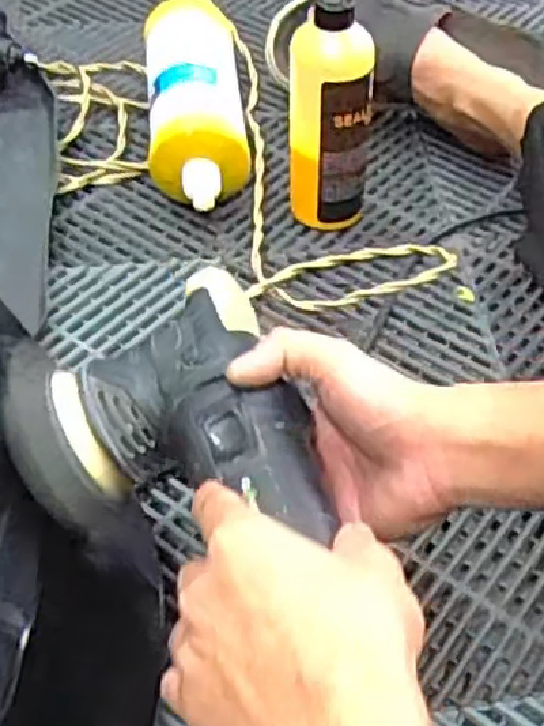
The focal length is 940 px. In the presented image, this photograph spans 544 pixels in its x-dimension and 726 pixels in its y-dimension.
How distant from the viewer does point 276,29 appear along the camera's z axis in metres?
0.870

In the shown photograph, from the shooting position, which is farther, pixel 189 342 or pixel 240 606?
pixel 189 342

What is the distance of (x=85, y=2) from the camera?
1060 mm

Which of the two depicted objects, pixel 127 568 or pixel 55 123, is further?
pixel 55 123

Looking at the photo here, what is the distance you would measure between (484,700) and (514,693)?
1.8 centimetres

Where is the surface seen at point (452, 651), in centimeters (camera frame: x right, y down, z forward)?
(10.9, 17.4, 55.8)

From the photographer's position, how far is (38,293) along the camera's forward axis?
75.0 centimetres

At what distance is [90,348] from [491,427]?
37.2cm

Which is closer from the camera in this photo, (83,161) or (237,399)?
(237,399)

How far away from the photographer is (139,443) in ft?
1.696

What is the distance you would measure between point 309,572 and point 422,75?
58.3cm

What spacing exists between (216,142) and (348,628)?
0.527 metres

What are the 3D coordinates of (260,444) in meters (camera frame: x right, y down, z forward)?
(-0.005, 0.039, 0.457)

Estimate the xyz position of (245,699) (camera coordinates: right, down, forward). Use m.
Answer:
(-0.008, 0.115, 0.326)

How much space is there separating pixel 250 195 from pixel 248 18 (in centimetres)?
31.3

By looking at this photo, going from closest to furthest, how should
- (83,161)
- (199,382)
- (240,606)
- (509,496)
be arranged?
(240,606) < (509,496) < (199,382) < (83,161)

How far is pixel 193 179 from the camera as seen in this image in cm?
77.0

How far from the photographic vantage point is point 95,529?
55.3 centimetres

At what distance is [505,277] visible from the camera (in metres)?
0.770

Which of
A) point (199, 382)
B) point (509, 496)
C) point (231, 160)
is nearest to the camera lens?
point (509, 496)

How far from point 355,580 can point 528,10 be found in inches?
34.45

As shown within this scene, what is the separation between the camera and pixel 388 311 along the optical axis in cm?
73.5

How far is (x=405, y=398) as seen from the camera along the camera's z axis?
0.452 m
